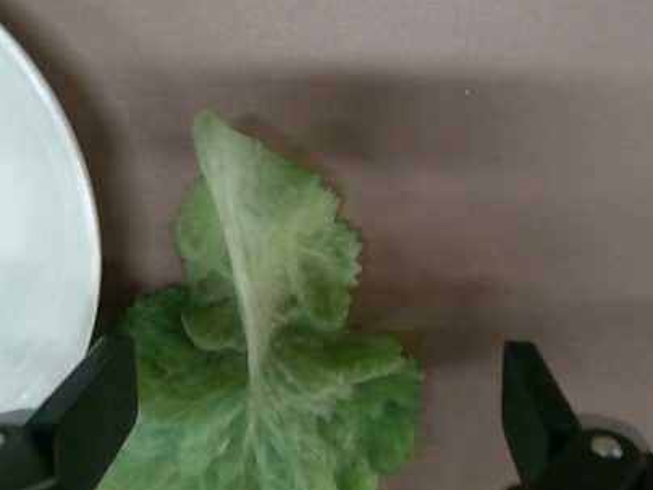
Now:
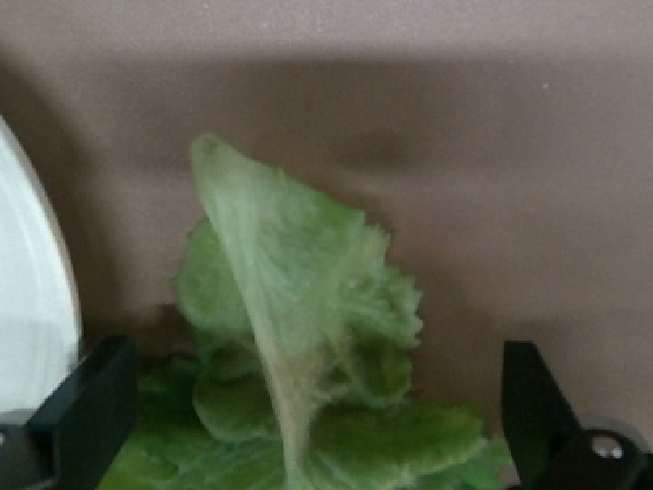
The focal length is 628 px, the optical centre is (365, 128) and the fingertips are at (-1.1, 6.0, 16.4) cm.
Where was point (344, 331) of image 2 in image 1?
[299, 269]
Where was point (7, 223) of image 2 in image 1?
[46, 174]
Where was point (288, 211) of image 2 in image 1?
[262, 171]
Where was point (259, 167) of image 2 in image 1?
[242, 137]
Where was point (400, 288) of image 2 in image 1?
[345, 240]
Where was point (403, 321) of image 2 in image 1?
[345, 264]
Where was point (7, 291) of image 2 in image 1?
[41, 226]
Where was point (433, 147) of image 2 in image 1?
[378, 135]
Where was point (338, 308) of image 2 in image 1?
[296, 249]
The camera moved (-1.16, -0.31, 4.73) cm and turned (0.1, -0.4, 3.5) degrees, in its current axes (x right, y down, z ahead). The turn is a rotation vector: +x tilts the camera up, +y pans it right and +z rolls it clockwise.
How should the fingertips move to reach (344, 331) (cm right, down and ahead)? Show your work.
Match in image 1: (299, 269)
Lens distortion: small
With the camera's turn undone = (299, 269) rotated by (-0.1, 0.4, -3.5) degrees = (312, 274)
Shift in y = 274 - 331 = -57 px
Pixels from centre = 274 - 128 = 146 px
Depth = (focal length · move down - pixels from centre · move ahead) / shift = (628 · (-0.31) - 146 · 4.73) / (-57) = (-194.68 - 690.58) / (-57) = -885.26 / (-57) = 15.5 cm
Right of the camera = (x - centre x) · depth / focal length = (344 - 365) · 15.5 / 628 = -0.5 cm
Down from the camera = (y - centre y) · depth / focal length = (331 - 128) · 15.5 / 628 = 5.0 cm
From the fingertips = (right, down, depth) - fingertips = (-0.5, 5.0, 15.5) - (-1.1, 6.0, 16.4) = (0.6, -1.0, -0.9) cm
Would the fingertips close on that exact spot? maybe
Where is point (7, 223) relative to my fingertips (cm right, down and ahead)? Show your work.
Match in image 1: (46, 174)
Lens distortion: small
With the camera's turn undone = (46, 174) rotated by (-0.1, 0.4, -3.5) degrees = (55, 194)
Shift in x = 55 - 7 = 48 px
Pixels from centre = 55 - 365 = -310 px
Depth = (focal length · move right - pixels from centre · move ahead) / shift = (628 · (-1.16) - (-310) · 4.73) / 48 = (-728.48 - (-1466.3)) / 48 = 737.82 / 48 = 15.4 cm
Right of the camera ≈ -8.9 cm
Down from the camera ≈ 2.4 cm
From the fingertips = (right, down, depth) - fingertips = (-8.9, 2.4, 15.4) - (-1.1, 6.0, 16.4) = (-7.8, -3.6, -1.0) cm
Would the fingertips close on that exact spot? no
